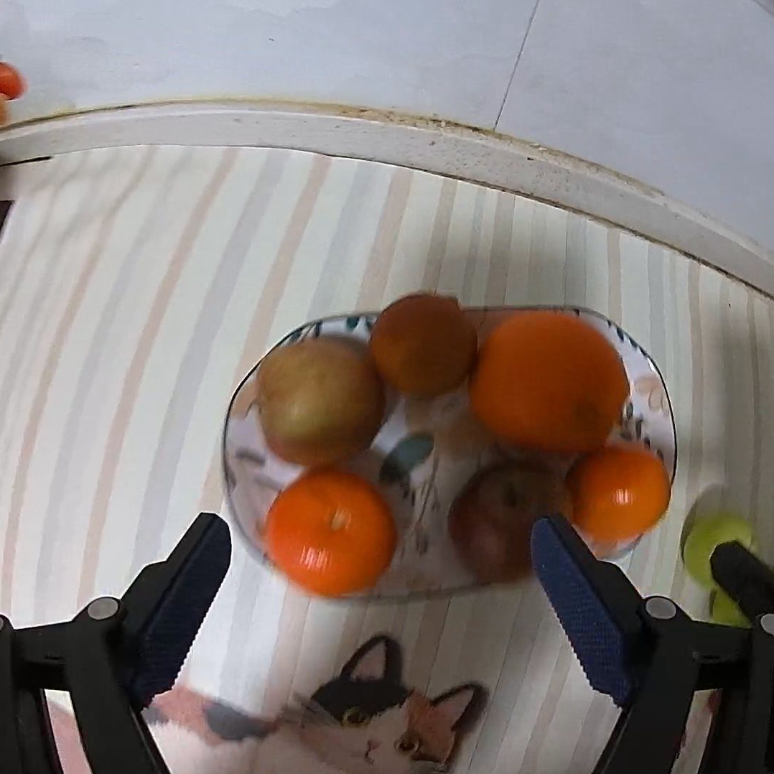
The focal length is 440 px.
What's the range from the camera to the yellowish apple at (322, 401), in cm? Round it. 20 centimetres
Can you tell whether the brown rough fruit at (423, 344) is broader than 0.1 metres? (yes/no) No
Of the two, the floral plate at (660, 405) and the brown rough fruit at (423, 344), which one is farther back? The floral plate
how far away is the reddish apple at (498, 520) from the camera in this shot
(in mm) 191 millimetres
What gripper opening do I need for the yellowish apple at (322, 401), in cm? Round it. 6 centimetres
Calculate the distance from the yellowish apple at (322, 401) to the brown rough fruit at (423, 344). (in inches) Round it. 2 inches
